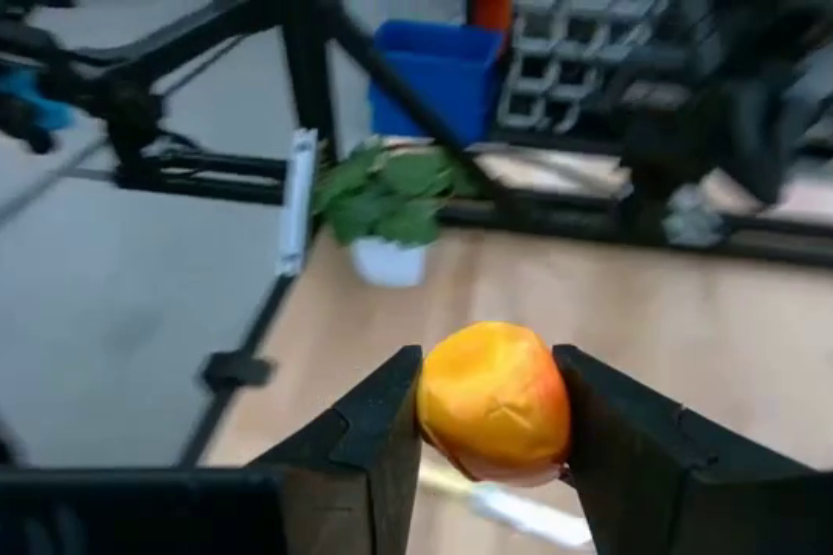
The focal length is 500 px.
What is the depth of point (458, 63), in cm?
193.8
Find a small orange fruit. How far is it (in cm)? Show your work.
Position in the image: (495, 403)
Opposite edges: (492, 321), (492, 480)
Size in pixels = 480 − 321 = 159 px
Physical size ≈ 2.9 cm
Distance = focal length × physical size / size in pixels = 500 × 2.9 / 159 = 9.1 cm
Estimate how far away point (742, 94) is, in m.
0.32
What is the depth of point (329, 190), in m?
0.43
